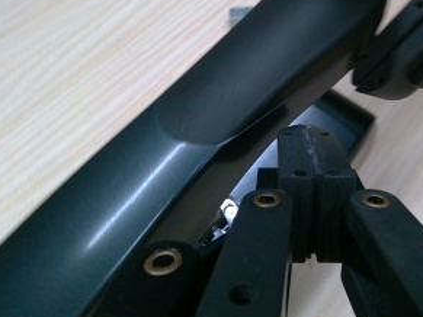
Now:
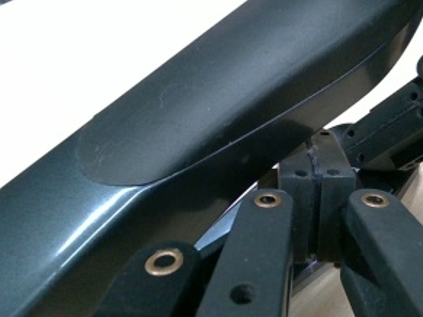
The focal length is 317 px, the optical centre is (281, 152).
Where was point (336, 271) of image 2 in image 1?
hidden
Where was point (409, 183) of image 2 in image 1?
[368, 130]
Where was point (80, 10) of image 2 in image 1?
out of view
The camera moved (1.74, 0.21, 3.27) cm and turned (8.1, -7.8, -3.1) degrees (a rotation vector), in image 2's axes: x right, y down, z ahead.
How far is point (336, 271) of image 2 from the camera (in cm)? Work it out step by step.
In image 1: hidden, so can't triangulate
Estimated depth ~ 12.8 cm
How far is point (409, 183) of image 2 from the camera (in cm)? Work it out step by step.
In image 1: (368, 130)
Lens distortion: small
Without the rotation = (368, 130) rotated by (-8.1, 7.8, 3.1) degrees = (417, 181)
Disparity in x = 417 - 409 = 8 px, too small to triangulate
Estimated depth ~ 14.2 cm
